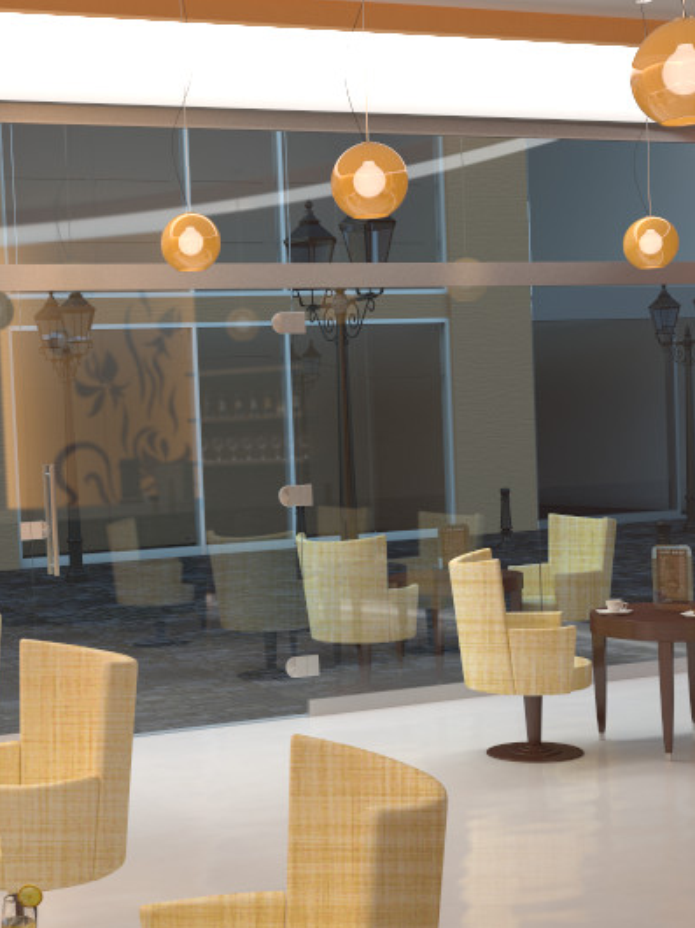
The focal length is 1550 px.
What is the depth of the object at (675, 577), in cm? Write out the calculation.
Endpoints: (673, 544), (673, 603)
Actual size ≈ 29.5 cm
Apparent size = 603 − 544 = 59 px
Distance from the camera = focal length × actual size / apparent size = 1550 × 29.5 / 59 = 775.0 cm
